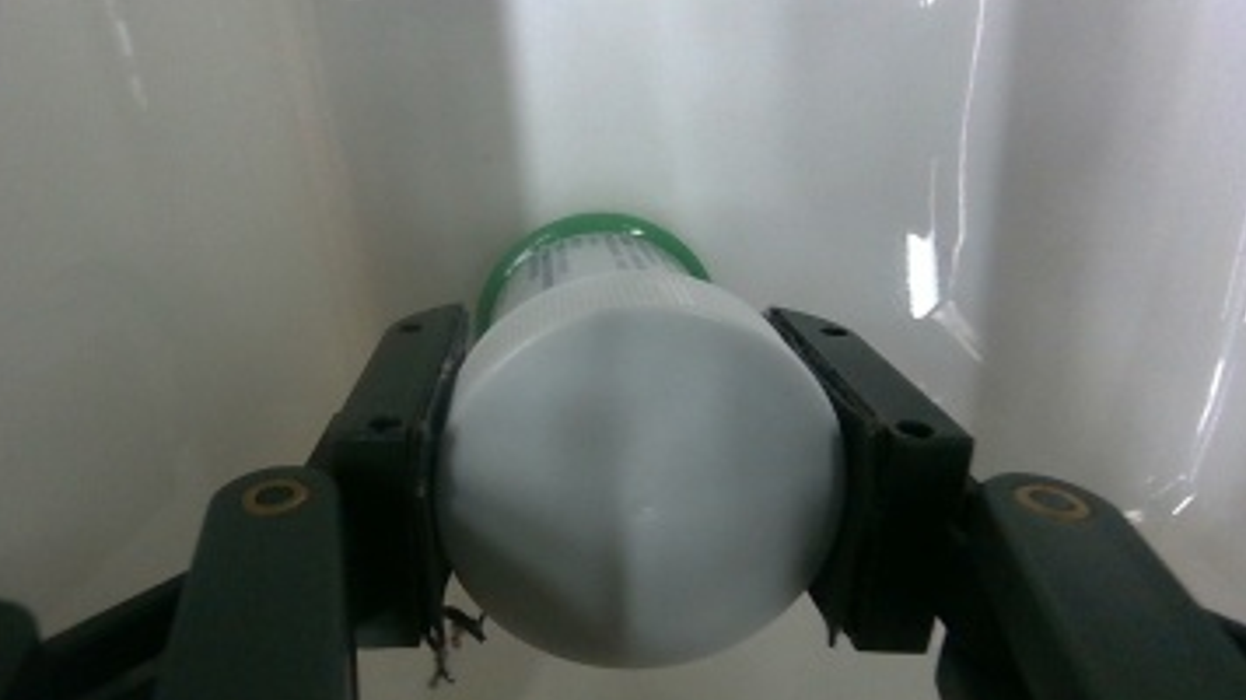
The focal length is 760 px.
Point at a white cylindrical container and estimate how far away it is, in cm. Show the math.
Location: (638, 488)
Edge pixels: (453, 401), (836, 497)
Apparent span = sqrt((836 - 453)**2 + (497 - 401)**2) = 395 px
Physical span ~ 4.2 cm
Distance = focal length * physical span / apparent span = 760 * 4.2 / 395 = 8.1 cm
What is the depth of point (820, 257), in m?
0.131
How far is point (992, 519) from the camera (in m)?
0.069
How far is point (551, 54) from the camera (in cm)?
12.0
